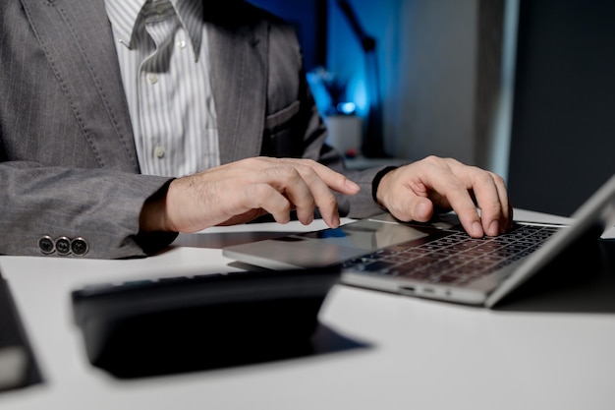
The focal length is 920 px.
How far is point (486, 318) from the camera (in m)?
0.629
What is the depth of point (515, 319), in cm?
62.8
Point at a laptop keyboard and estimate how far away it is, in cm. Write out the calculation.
Location: (454, 256)
Endpoints: (342, 267), (560, 228)
Span in the image = sqrt((560 - 342)**2 + (267 - 228)**2) = 221 px
Real span ~ 17.5 cm
Depth = focal length * real span / span in the image = 920 * 17.5 / 221 = 72.9 cm
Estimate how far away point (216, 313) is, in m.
0.548
